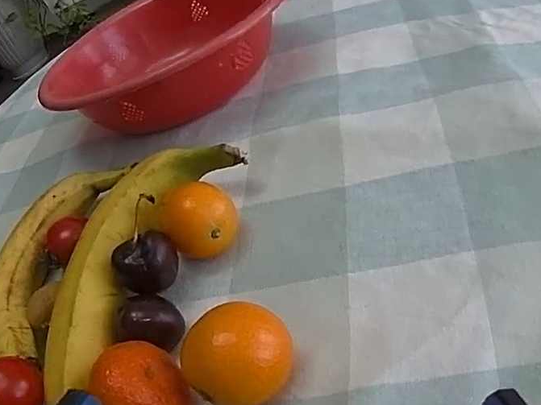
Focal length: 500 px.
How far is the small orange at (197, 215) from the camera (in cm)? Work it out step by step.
True span ≈ 3.7 cm
Edge pixels: (173, 189), (227, 248)
Span in the image = √((227 − 173)² + (248 − 189)²) = 80 px
Depth = focal length × true span ÷ span in the image = 500 × 3.7 ÷ 80 = 23.1 cm
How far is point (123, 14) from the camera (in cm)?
37.6
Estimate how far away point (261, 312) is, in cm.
17.2
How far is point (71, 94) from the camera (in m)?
0.331
